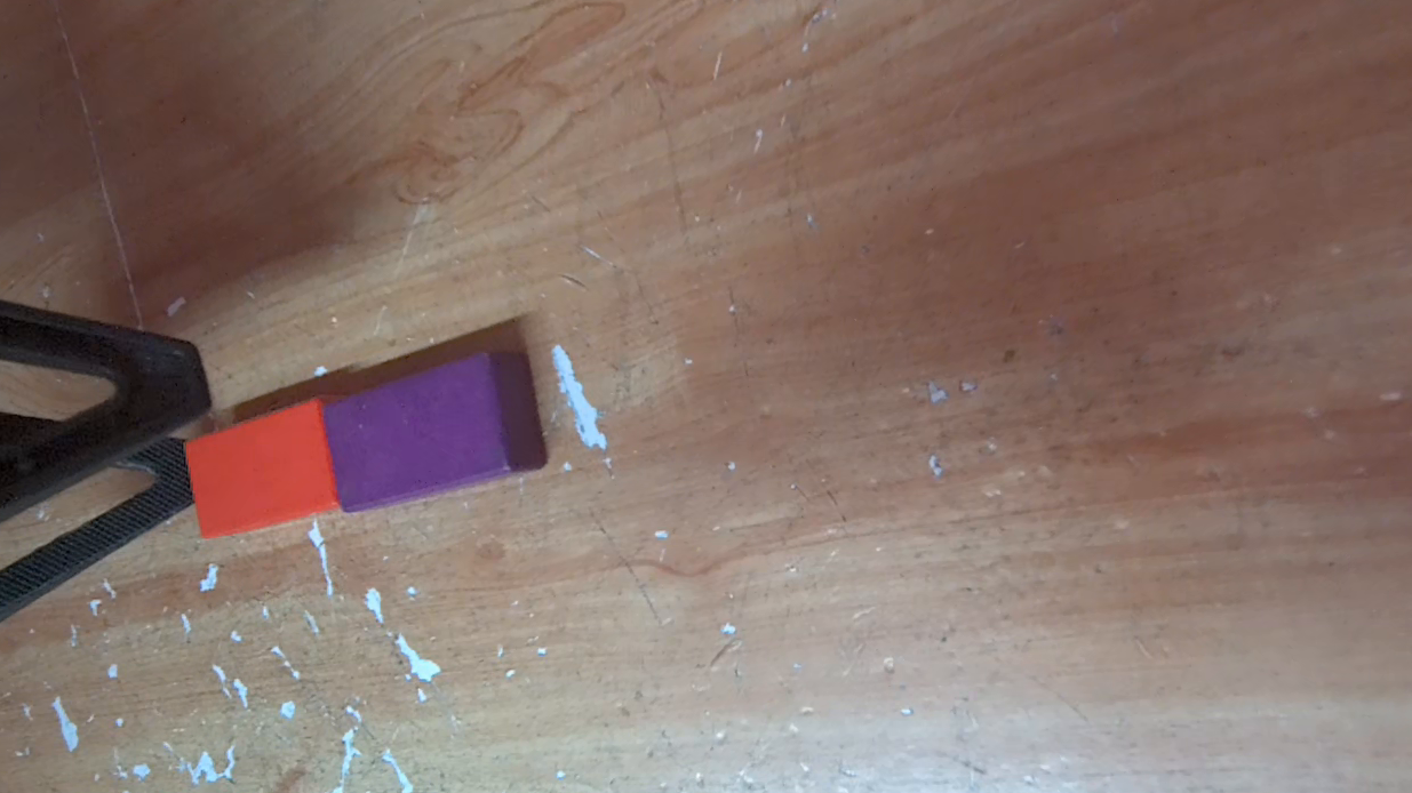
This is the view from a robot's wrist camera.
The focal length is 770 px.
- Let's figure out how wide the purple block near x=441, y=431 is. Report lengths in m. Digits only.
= 0.029
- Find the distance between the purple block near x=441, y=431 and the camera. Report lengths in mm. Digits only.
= 196
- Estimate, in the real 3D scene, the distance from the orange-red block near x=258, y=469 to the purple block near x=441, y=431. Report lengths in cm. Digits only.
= 6.9
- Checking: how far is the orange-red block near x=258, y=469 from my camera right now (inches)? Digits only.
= 8.7
